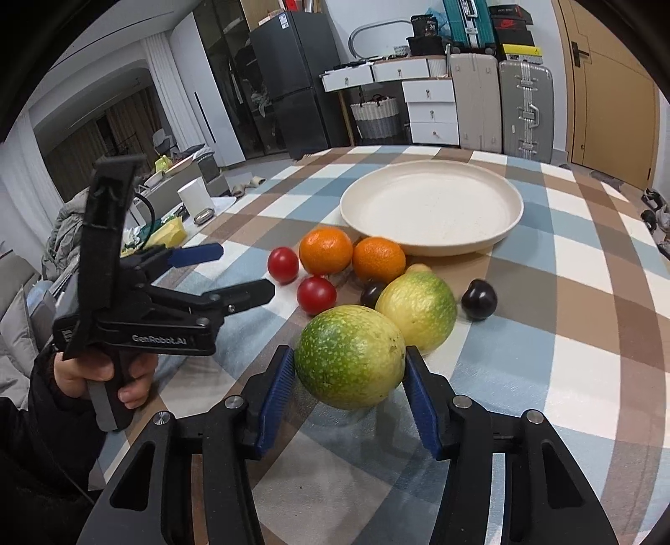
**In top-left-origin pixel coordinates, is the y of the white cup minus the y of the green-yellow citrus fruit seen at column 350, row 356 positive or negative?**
Negative

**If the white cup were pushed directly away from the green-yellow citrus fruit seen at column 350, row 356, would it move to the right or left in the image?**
Left

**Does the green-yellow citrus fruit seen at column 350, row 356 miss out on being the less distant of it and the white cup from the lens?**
No

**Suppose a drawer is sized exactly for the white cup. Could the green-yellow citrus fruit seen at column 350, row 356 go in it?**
Yes

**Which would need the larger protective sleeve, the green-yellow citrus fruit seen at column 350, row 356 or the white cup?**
The white cup

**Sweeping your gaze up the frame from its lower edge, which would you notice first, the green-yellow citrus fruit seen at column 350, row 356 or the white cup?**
The green-yellow citrus fruit

